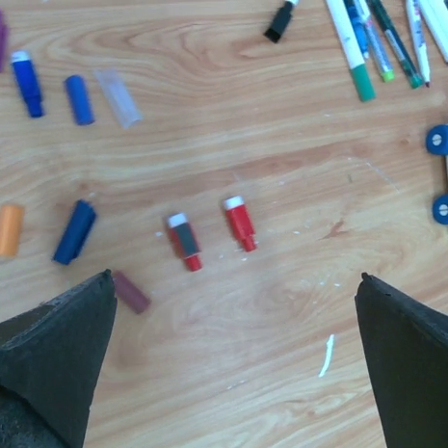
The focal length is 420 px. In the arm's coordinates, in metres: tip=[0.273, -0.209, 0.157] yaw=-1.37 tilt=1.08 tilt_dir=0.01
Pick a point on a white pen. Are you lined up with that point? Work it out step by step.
White pen: pixel (415, 36)
Where the gripper would land if lowered vertically: (163, 291)
Gap right in the image: about 0.220 m
Gap up in the image: about 0.240 m
Image right, in the arm's axes = (cos(yaw), sin(yaw)) = (cos(-1.37), sin(-1.37)) = (0.199, -0.980)
Image up, in the arm's axes = (-sin(yaw), cos(yaw)) = (0.980, 0.199)
Move = gap right * image right + gap up * image up = 0.220 * (0.199, -0.980) + 0.240 * (0.980, 0.199) = (0.279, -0.168) m
Target = tip + move = (0.273, -0.209) + (0.279, -0.168) = (0.552, -0.377) m
Length of the move = sqrt(0.279^2 + (-0.168)^2) = 0.326 m
Lined up (within 0.02 m)? 0.326 >= 0.02, so no
